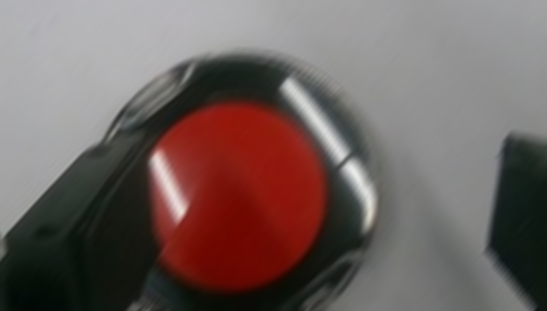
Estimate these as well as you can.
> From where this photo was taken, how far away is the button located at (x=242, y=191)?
It's roughly 4.7 in from the lens.
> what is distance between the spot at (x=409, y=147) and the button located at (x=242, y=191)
Somewhere around 1.5 in.
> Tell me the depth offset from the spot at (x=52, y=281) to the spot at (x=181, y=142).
Roughly 2.3 in.
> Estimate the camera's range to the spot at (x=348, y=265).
That's 4.5 in.
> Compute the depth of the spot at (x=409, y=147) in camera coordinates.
Maybe 4.9 in.
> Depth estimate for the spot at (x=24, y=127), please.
Its depth is about 5.3 in.
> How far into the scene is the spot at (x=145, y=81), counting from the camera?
5.3 in or so.
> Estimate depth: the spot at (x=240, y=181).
The spot at (x=240, y=181) sits about 4.7 in away.
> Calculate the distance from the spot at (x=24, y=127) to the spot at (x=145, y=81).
The distance is about 1.2 in.
